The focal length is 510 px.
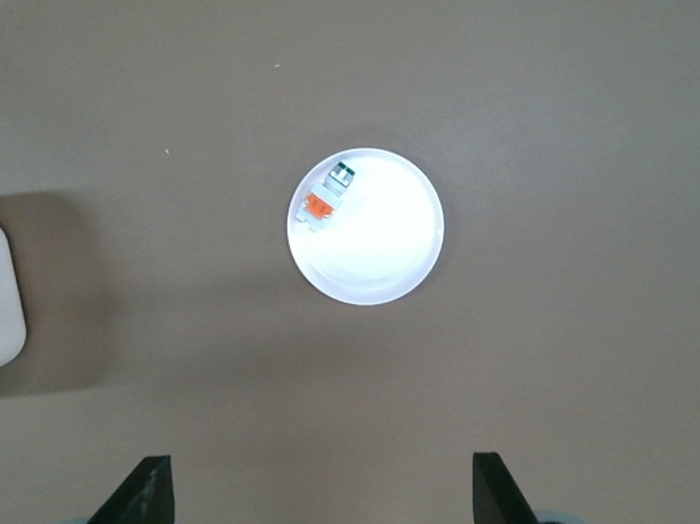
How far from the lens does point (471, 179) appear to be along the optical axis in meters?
0.606

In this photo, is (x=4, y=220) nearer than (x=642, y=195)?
No

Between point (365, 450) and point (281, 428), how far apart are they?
0.370ft

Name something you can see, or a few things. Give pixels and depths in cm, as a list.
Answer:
- pink plate [386,245]: 61.7 cm

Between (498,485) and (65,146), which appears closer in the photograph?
(498,485)

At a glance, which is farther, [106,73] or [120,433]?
[120,433]

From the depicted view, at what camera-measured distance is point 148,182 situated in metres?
0.628

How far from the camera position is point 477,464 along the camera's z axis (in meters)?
0.142

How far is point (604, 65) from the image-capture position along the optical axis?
1.913 ft

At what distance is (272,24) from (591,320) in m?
0.519

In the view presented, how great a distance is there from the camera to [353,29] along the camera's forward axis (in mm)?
595

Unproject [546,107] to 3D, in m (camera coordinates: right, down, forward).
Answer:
(0.228, -0.179, 0.592)

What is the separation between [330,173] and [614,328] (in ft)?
1.290

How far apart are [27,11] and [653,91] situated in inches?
29.07

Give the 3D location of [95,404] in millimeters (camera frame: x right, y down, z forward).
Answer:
(-335, 188, 665)

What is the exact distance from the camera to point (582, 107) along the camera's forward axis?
589mm

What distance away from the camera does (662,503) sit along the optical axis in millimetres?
636

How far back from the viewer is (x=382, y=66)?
1.961ft
